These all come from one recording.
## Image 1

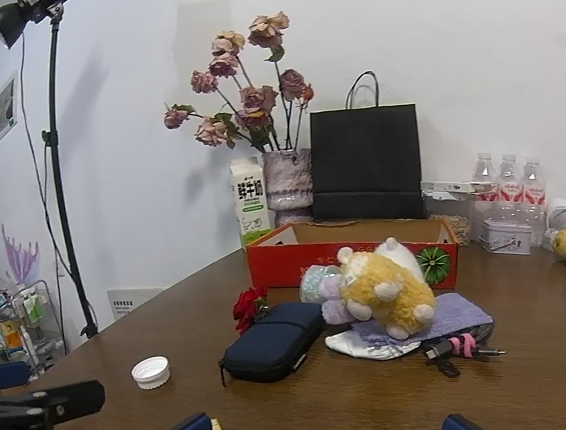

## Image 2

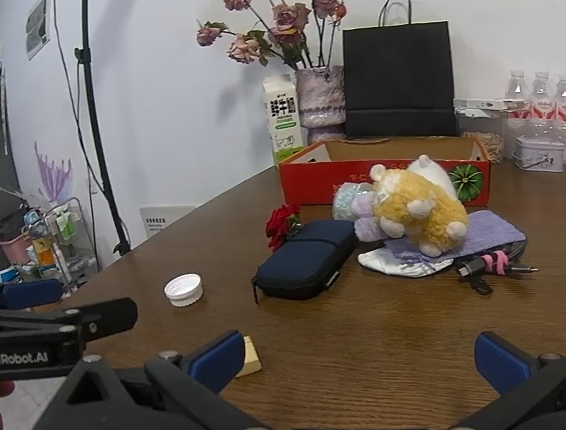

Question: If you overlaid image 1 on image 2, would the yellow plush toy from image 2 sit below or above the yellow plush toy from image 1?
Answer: above

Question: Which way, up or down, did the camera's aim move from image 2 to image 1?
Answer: up

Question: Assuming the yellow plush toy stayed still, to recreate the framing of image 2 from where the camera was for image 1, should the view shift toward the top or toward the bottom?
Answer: toward the bottom

